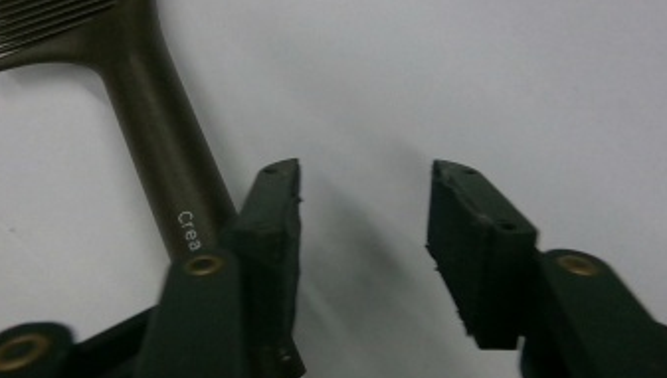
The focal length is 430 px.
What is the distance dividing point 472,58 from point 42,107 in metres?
0.130

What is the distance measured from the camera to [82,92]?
0.391 feet

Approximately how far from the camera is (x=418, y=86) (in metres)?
0.136

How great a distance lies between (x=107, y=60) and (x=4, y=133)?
0.112 ft

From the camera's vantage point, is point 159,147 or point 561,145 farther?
point 561,145

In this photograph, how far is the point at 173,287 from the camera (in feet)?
0.208

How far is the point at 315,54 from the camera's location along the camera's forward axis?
0.133 metres

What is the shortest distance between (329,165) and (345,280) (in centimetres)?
3.3

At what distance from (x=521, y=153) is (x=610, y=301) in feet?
0.268

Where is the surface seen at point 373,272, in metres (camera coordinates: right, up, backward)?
(0.011, -0.023, -0.120)

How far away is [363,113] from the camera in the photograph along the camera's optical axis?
0.428 ft

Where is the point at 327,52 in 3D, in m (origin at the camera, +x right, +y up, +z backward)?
(-0.002, 0.043, -0.133)

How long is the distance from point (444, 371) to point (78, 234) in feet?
0.338

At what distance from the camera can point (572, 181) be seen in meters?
0.136

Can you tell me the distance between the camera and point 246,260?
0.071m

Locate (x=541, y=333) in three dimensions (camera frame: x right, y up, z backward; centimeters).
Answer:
(3.2, -2.2, -6.7)

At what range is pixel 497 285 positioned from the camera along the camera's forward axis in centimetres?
7.3

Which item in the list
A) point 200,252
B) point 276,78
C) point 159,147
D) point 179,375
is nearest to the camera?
point 179,375

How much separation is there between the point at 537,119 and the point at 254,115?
0.091m

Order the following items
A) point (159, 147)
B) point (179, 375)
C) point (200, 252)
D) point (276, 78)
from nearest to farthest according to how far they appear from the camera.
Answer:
point (179, 375), point (200, 252), point (159, 147), point (276, 78)

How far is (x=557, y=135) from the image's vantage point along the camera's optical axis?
5.48 inches

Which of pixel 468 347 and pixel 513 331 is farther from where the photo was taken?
pixel 468 347
